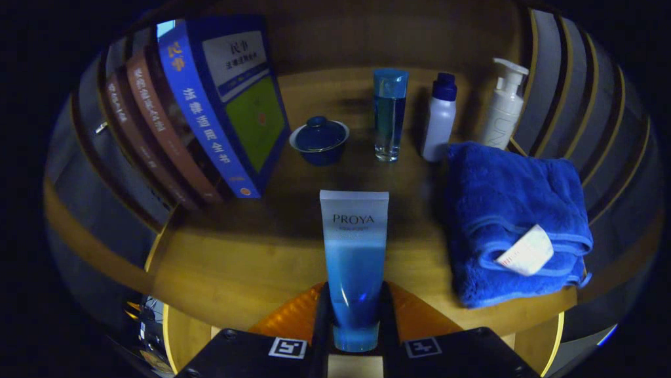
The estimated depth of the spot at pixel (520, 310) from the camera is 0.108 meters.
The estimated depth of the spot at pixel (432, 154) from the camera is 0.251 meters.
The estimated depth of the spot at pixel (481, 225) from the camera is 0.122 meters.
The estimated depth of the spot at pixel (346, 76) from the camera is 0.267 meters.
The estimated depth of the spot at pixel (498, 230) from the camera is 0.112 meters.
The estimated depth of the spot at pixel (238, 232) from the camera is 0.222 meters.
